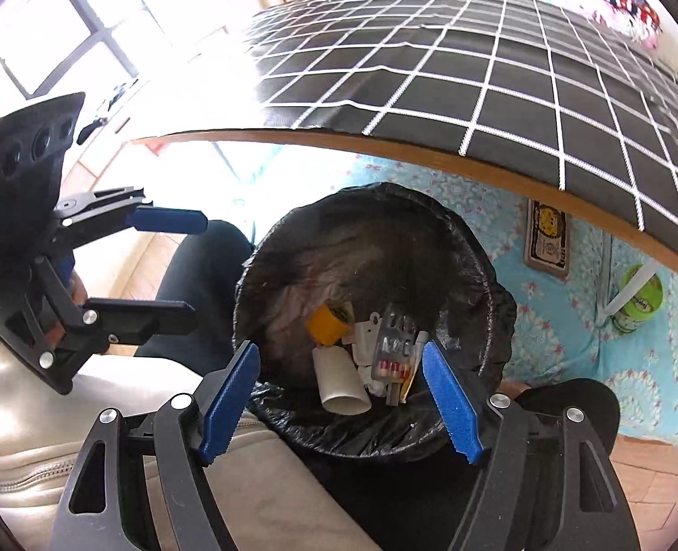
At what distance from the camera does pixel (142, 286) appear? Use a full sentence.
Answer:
From the lens, pixel (142, 286) is about 122.0 centimetres away.
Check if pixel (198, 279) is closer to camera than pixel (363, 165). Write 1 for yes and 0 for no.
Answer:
1
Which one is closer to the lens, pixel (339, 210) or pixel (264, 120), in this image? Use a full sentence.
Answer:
Of pixel (339, 210) and pixel (264, 120), the shallower in depth is pixel (264, 120).
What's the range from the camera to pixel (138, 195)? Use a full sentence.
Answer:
The camera sees pixel (138, 195) at a depth of 15.6 centimetres.
